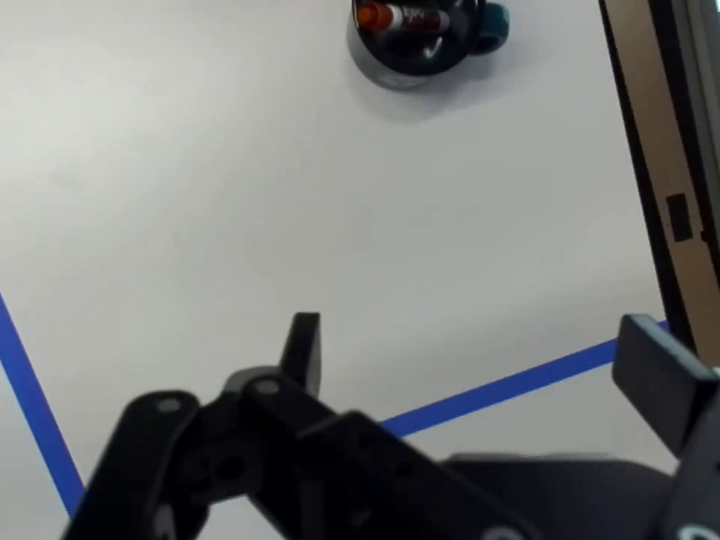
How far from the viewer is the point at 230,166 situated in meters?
0.501

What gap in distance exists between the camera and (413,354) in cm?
54.8

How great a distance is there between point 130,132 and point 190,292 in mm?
152

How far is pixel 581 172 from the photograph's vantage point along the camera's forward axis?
54.0cm

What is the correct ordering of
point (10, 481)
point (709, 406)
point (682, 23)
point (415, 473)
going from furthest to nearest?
point (682, 23)
point (10, 481)
point (709, 406)
point (415, 473)

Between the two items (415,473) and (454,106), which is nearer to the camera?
(415,473)

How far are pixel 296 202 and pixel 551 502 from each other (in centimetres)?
44.7

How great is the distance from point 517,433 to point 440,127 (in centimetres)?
32.3

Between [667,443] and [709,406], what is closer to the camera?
[709,406]

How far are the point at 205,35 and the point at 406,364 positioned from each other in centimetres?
35.7

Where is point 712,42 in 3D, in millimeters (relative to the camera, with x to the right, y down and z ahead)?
(789, -510, 1230)

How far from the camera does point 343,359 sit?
1.770 feet

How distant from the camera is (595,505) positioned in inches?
3.35

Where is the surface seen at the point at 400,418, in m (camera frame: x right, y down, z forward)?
(0.041, 0.151, 0.557)

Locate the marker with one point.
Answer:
(396, 17)

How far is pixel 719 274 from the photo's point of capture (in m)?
1.433

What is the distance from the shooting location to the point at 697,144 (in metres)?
1.342

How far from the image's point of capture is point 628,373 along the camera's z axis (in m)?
0.152
